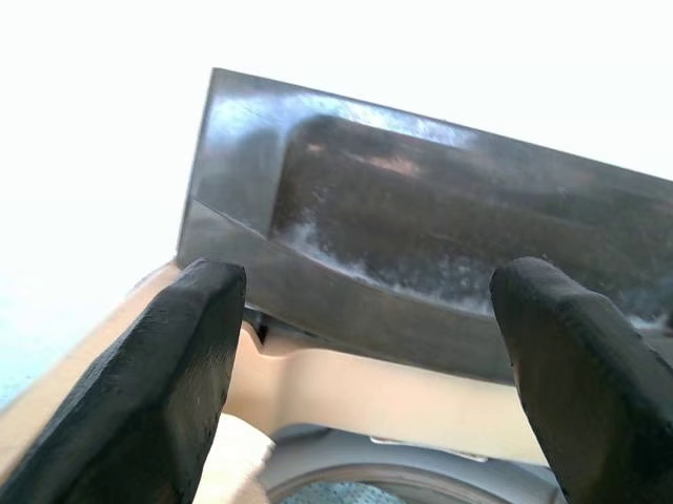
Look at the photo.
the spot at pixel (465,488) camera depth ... 39.5 cm
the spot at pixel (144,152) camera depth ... 43.6 cm
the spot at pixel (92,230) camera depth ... 45.3 cm
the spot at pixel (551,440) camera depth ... 7.6 cm
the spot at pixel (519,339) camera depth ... 8.8 cm
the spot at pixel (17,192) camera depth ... 43.8 cm
